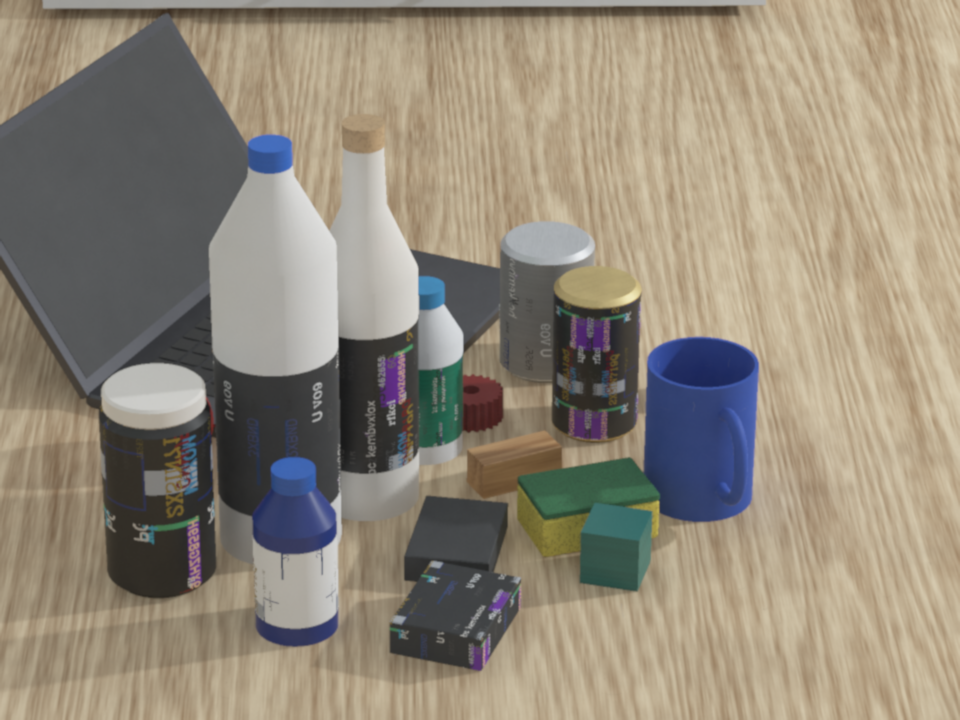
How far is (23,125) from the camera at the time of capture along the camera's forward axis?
2.54 m

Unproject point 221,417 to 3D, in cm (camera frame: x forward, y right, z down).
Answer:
(226.0, -18.2, 4.0)

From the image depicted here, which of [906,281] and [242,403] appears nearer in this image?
[242,403]

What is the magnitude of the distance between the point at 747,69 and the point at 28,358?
0.86 meters

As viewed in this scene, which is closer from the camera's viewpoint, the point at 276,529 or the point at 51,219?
the point at 276,529

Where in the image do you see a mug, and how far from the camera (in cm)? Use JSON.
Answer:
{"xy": [701, 427], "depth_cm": 231.4}

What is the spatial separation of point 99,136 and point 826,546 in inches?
27.57

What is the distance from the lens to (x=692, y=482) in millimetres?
2336

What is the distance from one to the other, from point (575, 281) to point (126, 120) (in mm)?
441

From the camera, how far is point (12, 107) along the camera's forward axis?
3.01 meters

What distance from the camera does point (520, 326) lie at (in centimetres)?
251.6

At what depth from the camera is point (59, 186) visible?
254.6cm

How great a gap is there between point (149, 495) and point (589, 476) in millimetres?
331

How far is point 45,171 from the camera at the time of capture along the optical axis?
2539 millimetres

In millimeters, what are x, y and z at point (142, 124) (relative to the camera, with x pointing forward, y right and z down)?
(2651, -278, -194)

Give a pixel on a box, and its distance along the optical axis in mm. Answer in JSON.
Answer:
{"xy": [455, 615], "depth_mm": 2189}

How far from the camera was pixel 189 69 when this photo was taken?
2.72 metres

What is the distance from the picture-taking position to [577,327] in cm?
240.7

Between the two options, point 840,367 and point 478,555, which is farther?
point 840,367
